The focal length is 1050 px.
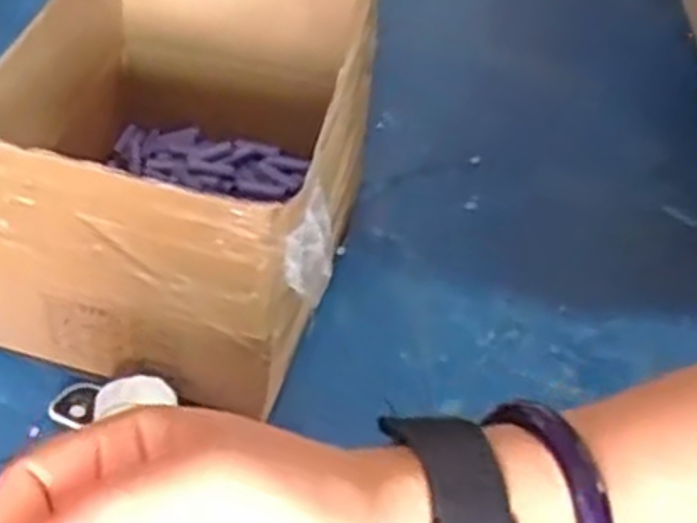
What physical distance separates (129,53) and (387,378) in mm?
442

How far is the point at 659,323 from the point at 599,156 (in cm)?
26.4

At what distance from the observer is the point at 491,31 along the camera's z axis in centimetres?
139.8

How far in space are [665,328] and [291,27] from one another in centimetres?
45.7

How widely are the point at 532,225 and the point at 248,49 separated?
0.354 m

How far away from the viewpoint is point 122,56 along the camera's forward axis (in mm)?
1103

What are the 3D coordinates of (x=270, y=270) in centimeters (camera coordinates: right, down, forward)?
(-5.9, 0.7, 79.2)

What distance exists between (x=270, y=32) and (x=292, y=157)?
13.6 centimetres

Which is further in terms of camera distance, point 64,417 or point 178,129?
point 178,129

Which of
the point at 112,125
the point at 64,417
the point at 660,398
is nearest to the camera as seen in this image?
the point at 660,398

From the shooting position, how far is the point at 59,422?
0.884 meters

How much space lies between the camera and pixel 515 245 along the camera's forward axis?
1153mm

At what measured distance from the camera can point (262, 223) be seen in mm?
760

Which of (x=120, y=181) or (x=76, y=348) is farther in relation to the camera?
(x=76, y=348)

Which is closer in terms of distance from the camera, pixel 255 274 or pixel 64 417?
pixel 255 274

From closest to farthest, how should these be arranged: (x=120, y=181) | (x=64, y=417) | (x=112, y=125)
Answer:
(x=120, y=181), (x=64, y=417), (x=112, y=125)

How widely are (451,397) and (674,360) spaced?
9.22 inches

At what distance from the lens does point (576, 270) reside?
3.731ft

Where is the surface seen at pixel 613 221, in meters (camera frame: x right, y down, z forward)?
(0.275, -0.039, 1.194)

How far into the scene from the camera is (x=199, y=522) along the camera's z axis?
10.40 inches

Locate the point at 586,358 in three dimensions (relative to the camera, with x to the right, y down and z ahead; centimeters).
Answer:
(21.8, 9.3, 103.4)

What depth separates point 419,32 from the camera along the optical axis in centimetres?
137.7

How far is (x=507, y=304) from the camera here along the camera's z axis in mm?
1076
